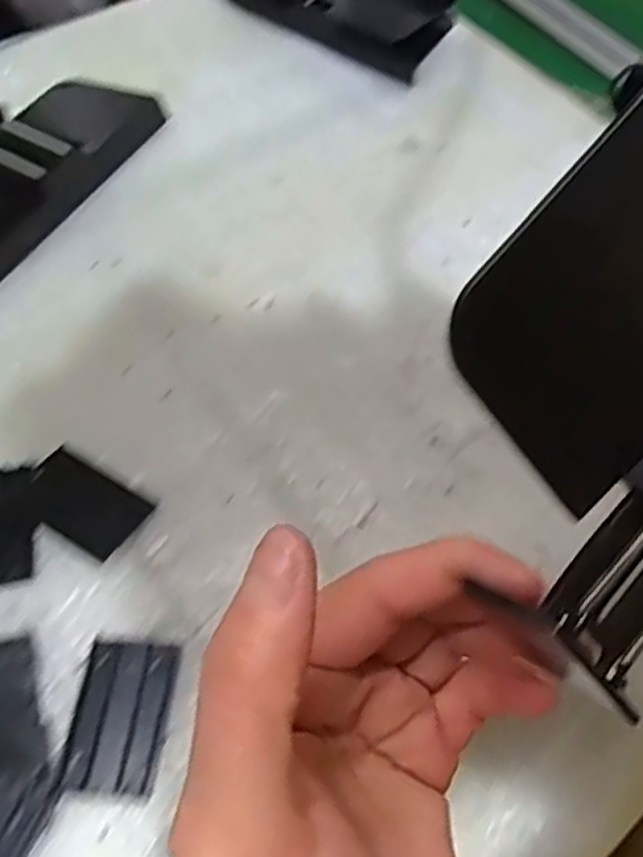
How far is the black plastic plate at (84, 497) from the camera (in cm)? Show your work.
Edges: (34, 470), (134, 532)
Physical size ≈ 5.2 cm
Size in pixels = √((134 - 34)² + (532 - 470)²) = 118 px
Focal length ≈ 740 px
Depth = focal length · physical size / size in pixels = 740 · 5.2 / 118 = 32.6 cm
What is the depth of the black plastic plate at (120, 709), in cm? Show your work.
Edges: (140, 641), (101, 796)
Physical size ≈ 6.2 cm
Size in pixels = √((140 - 101)² + (796 - 641)²) = 160 px
Depth = focal length · physical size / size in pixels = 740 · 6.2 / 160 = 28.7 cm
